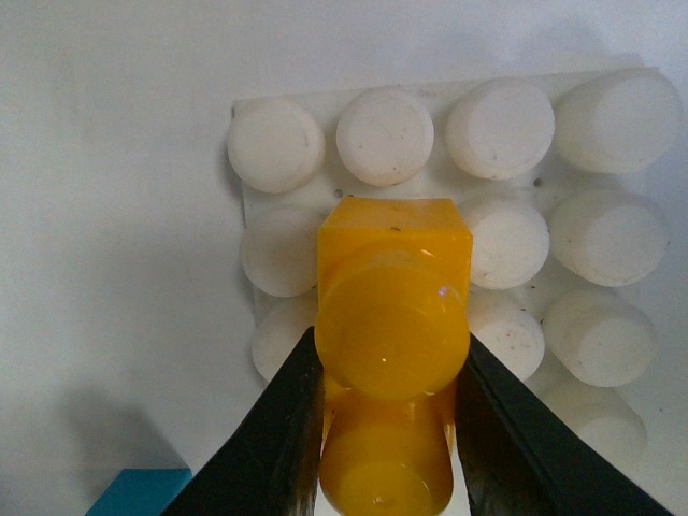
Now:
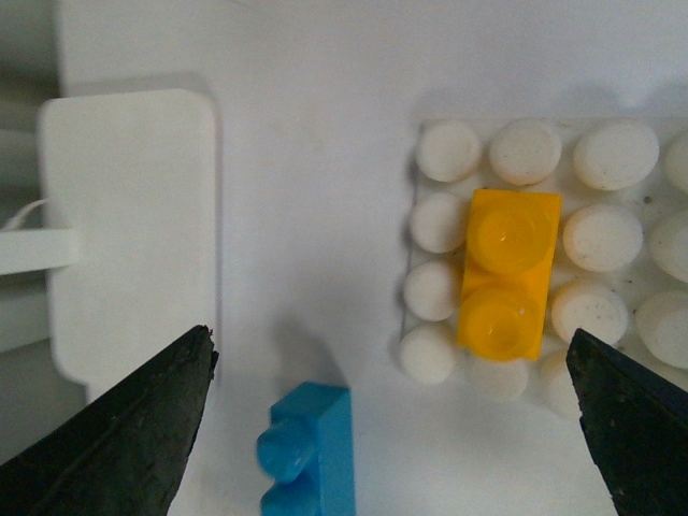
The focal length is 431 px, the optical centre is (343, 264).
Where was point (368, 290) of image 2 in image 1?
[196, 338]
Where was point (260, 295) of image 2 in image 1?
[34, 358]
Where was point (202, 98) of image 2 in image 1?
out of view
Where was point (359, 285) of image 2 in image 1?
[182, 332]
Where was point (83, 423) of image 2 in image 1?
on the gripper
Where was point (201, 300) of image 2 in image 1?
out of view
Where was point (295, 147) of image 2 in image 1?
[47, 134]
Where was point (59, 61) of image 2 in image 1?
out of view
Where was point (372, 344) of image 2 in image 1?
[213, 407]
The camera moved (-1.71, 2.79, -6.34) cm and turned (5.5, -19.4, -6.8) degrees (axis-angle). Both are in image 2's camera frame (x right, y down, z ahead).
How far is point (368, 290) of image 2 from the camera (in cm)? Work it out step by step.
In image 1: (196, 338)
Lens distortion: small
Without the rotation = (196, 338) rotated by (-5.5, 19.4, 6.8) degrees = (336, 367)
Disparity in y = 367 - 290 = 77 px
Pixels from centre = 367 - 264 = 103 px
Depth = (focal length * move down - pixels from centre * move ahead) / disparity = (431 * 2.79 - 103 * (-6.34)) / 77 = (1202.49 - (-653.02)) / 77 = 1855.51 / 77 = 24.1 cm
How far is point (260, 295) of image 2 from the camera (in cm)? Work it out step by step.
In image 1: (34, 358)
Lens distortion: small
Without the rotation = (34, 358) rotated by (-5.5, 19.4, 6.8) degrees = (204, 359)
Disparity in y = 359 - 295 = 64 px
Pixels from centre = 359 - 264 = 95 px
Depth = (focal length * move down - pixels from centre * move ahead) / disparity = (431 * 2.79 - 95 * (-6.34)) / 64 = (1202.49 - (-602.3)) / 64 = 1804.79 / 64 = 28.2 cm
